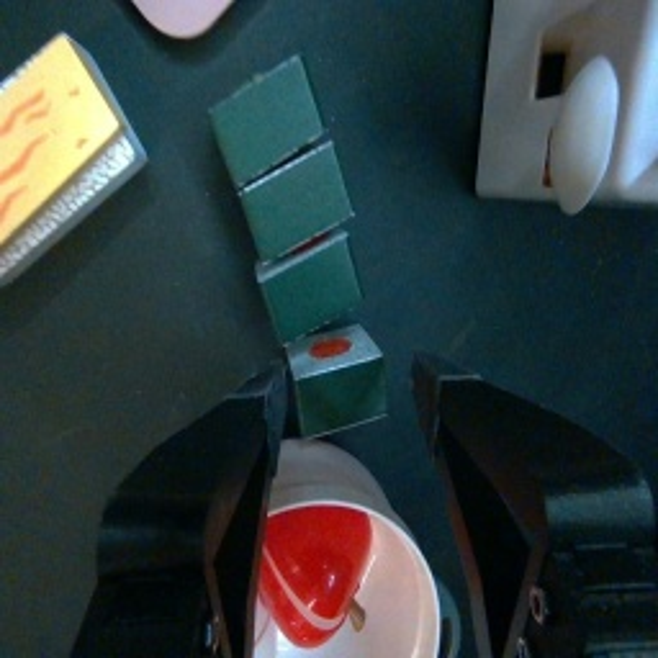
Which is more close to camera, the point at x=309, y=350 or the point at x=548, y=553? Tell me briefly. Going with the point at x=548, y=553.
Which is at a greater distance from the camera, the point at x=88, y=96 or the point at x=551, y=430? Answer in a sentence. My answer is the point at x=88, y=96.
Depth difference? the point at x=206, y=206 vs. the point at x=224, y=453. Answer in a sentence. It's 3.1 inches farther away.
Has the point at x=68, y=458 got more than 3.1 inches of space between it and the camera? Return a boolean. True
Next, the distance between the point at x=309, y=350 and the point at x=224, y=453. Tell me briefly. About 3.2 inches, straight-line.
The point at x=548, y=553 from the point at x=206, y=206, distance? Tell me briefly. Roughly 5.8 inches.
